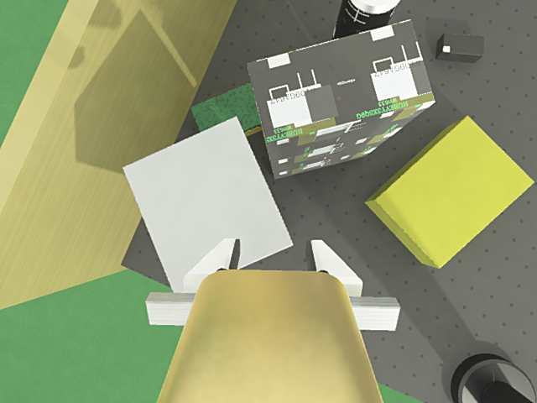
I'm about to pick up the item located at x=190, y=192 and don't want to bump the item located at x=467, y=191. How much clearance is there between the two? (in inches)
4.2 inches
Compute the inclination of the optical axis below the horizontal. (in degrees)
86°
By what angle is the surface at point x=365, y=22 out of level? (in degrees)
90°
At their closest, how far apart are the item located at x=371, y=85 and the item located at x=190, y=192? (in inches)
0.5 inches
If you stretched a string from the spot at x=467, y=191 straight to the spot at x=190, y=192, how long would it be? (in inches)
12.6 inches
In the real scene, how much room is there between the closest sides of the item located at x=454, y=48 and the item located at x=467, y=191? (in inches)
3.5 inches
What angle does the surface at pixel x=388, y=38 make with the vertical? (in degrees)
90°
